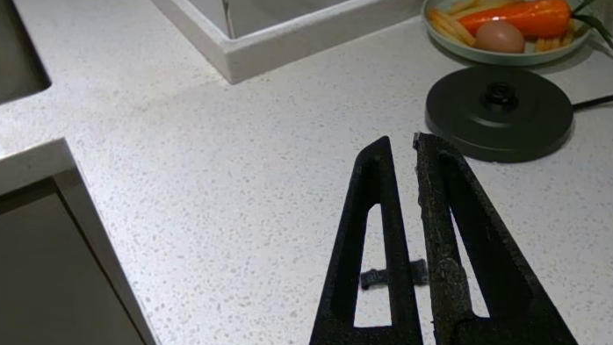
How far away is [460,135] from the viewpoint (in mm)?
513

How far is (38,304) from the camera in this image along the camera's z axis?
2.387 ft

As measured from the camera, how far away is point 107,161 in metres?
0.565

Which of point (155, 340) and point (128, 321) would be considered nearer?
point (155, 340)

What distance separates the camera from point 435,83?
1.906 ft

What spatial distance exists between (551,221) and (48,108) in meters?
0.527

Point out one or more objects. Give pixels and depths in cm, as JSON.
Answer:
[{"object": "counter", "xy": [243, 159], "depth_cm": 54.8}]

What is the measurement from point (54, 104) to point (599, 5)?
63.5cm

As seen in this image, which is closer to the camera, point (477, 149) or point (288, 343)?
point (288, 343)

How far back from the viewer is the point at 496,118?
519 mm

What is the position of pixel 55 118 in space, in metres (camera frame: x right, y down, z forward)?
(-0.261, -0.058, 0.628)

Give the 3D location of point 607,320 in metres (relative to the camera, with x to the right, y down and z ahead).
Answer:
(0.208, 0.103, 0.369)

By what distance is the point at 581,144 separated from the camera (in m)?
0.505

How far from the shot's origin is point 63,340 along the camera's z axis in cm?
78.4

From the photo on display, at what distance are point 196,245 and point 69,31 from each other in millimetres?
444

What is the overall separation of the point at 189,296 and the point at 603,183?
1.166ft

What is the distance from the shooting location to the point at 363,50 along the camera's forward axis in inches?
26.49

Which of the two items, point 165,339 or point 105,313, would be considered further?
point 105,313
